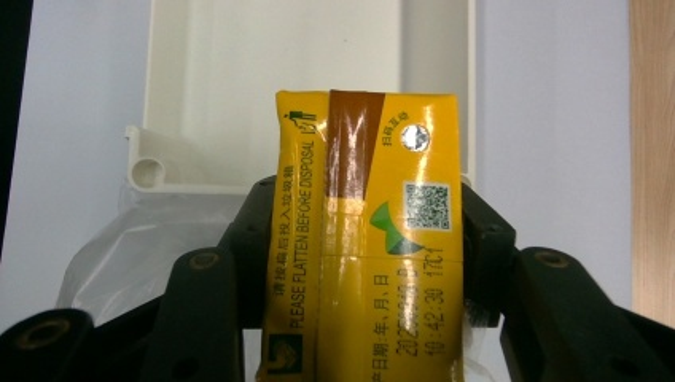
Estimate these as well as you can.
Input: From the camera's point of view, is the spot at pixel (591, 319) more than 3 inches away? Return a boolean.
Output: False
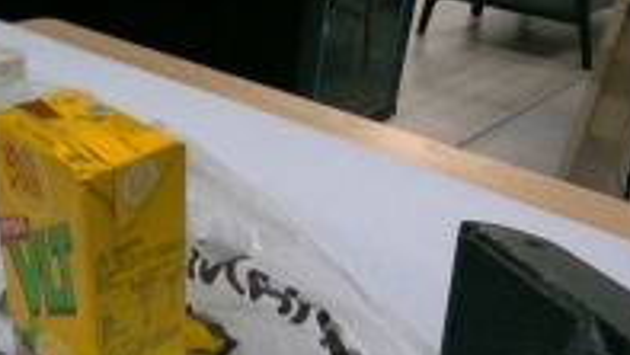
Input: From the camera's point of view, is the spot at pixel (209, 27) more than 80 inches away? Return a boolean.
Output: False
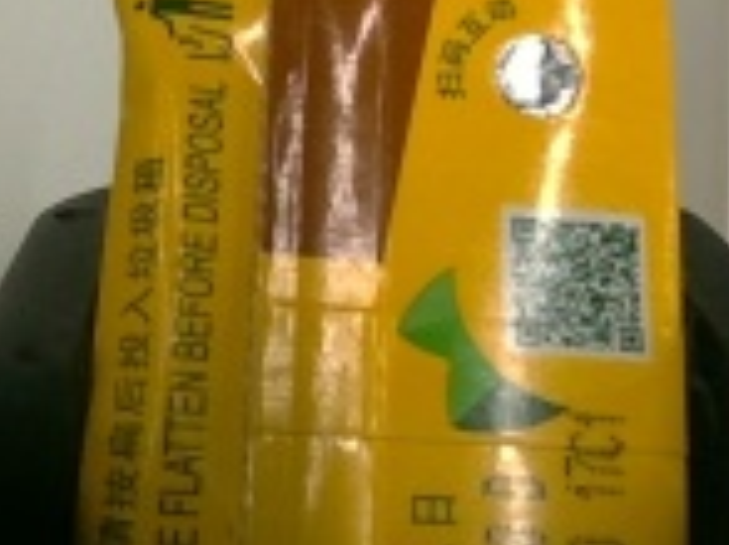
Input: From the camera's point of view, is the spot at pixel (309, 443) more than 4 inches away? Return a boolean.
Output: False
